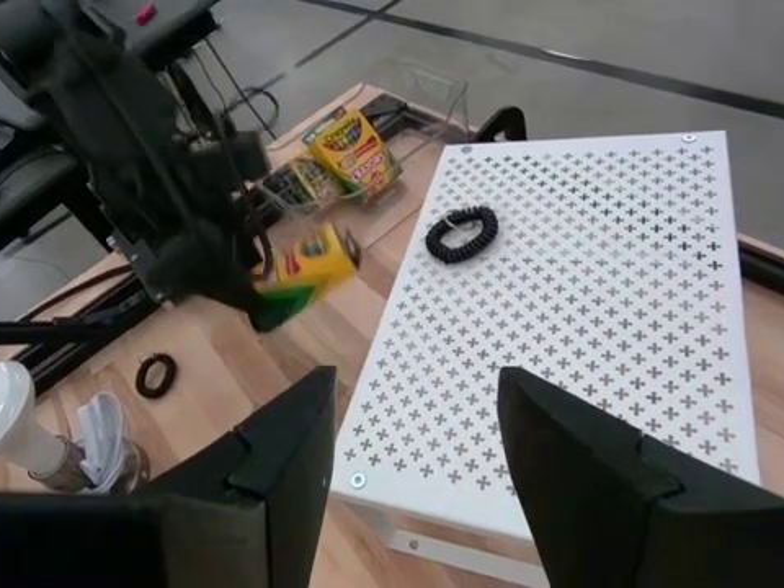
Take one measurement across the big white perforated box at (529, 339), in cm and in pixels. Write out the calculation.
True size ≈ 22.0 cm
Edge pixels: (371, 347), (744, 329)
Size in the image = √((744 - 371)² + (347 - 329)²) = 373 px
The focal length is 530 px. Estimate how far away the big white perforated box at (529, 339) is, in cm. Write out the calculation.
Distance = focal length × true size / size in the image = 530 × 22.0 / 373 = 31.3 cm
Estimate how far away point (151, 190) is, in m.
0.392
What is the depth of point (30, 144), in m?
0.975
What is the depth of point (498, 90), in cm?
241.0
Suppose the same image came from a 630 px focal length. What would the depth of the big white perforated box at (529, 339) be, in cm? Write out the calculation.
Distance = focal length × true size / size in the image = 630 × 22.0 / 373 = 37.2 cm
